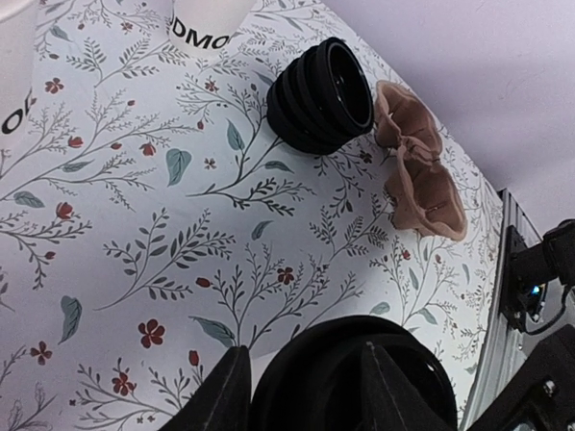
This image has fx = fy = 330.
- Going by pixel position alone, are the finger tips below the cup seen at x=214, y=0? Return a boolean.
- True.
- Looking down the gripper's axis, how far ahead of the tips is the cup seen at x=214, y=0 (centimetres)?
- 21.9 cm along the approach axis.
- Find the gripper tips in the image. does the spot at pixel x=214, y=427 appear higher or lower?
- The spot at pixel x=214, y=427 is lower in the image.
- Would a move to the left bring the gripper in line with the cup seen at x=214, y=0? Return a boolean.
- True
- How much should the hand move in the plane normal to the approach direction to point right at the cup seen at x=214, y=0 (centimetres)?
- Shift 7.7 cm left and 13.3 cm up.
